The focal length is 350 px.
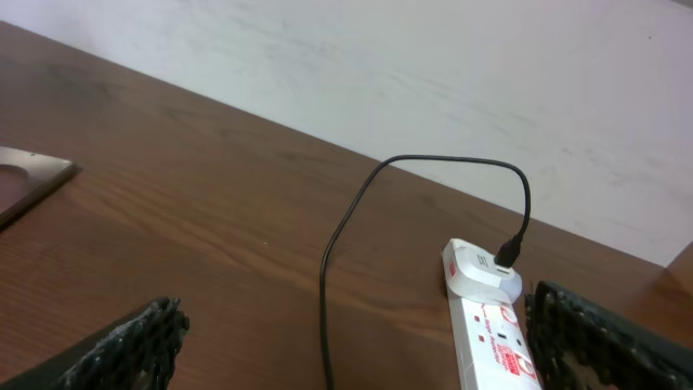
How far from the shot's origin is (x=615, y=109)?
527mm

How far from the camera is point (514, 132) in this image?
569mm

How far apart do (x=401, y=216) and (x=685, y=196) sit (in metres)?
0.483

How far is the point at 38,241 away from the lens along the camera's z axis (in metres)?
0.280

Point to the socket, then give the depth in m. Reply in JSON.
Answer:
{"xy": [493, 336], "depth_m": 0.309}

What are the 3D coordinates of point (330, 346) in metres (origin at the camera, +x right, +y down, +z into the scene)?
(-0.010, 0.122, 0.281)

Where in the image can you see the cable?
(334, 238)

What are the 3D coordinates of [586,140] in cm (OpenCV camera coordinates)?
(38.7, -8.5, 55.5)

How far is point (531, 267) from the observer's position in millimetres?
479

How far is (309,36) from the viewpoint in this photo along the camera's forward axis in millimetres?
552

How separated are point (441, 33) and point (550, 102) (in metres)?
0.201

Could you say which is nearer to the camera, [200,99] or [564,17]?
[564,17]

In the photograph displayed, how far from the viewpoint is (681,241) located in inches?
23.56

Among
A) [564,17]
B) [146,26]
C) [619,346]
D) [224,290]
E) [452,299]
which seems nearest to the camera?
[619,346]

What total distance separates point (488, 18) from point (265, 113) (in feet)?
1.259

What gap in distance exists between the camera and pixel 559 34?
1.632 ft

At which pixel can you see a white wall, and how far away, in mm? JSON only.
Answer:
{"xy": [488, 65], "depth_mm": 531}

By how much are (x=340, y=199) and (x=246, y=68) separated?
29.7cm

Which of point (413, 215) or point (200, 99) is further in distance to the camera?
point (200, 99)

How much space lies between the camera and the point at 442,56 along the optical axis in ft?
1.760
